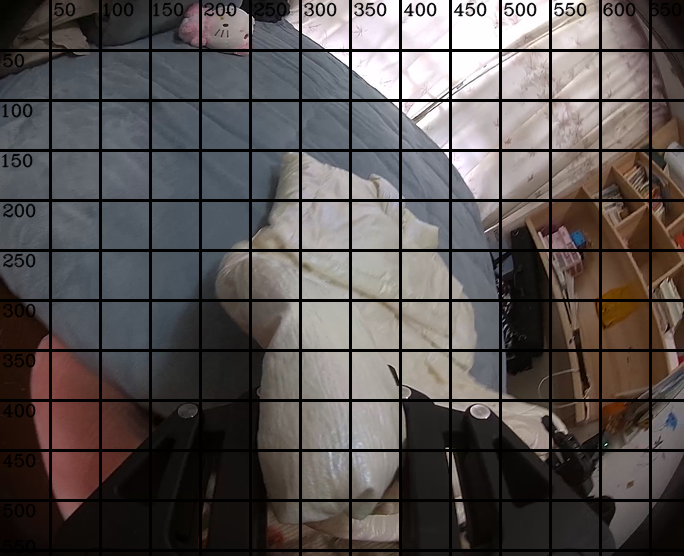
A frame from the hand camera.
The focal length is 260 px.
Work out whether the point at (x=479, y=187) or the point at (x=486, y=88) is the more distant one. point at (x=479, y=187)
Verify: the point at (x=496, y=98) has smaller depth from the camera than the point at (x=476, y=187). yes
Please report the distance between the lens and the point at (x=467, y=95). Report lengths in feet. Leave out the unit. 4.3
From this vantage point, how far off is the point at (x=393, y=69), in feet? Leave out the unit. 4.5
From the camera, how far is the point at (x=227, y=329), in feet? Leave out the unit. 1.0
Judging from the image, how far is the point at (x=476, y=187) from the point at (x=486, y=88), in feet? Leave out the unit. 2.5
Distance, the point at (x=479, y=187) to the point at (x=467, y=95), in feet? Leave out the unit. 2.3
